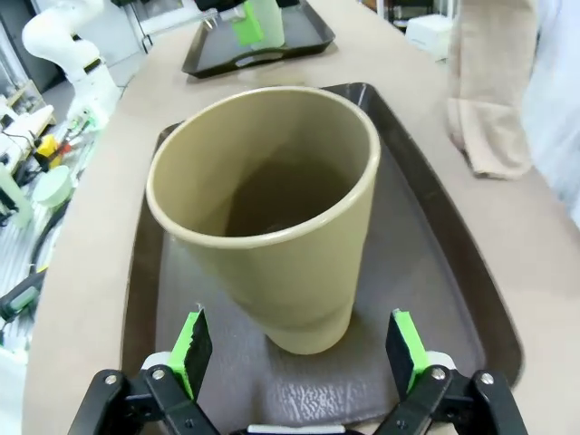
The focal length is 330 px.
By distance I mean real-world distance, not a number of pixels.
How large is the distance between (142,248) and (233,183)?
16.5 cm

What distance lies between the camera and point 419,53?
0.490m

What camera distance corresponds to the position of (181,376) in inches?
3.69

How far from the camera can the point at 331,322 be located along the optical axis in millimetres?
169

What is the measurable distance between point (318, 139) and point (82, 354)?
283mm

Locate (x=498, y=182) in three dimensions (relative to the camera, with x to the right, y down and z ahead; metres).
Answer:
(0.211, -0.044, 0.293)

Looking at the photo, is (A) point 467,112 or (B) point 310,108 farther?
(A) point 467,112

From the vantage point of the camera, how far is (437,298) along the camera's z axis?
0.229 meters

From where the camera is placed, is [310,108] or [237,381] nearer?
[310,108]

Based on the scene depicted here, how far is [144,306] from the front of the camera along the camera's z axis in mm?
255

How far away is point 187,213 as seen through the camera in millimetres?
138

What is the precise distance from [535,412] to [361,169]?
0.216m

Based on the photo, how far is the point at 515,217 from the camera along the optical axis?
0.866ft

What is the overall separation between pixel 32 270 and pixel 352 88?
0.673m

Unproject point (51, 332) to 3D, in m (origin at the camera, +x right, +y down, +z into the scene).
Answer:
(-0.256, 0.113, 0.267)

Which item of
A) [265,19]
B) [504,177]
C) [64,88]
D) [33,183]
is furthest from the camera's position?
[64,88]

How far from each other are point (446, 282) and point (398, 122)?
18.0 centimetres

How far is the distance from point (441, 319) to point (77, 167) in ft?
2.817

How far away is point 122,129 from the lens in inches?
19.11

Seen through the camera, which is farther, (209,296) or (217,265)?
(209,296)

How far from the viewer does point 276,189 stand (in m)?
0.183

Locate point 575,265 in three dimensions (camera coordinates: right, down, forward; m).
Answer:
(0.257, 0.037, 0.220)

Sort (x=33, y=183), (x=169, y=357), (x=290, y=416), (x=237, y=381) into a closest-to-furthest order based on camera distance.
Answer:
(x=169, y=357) → (x=290, y=416) → (x=237, y=381) → (x=33, y=183)
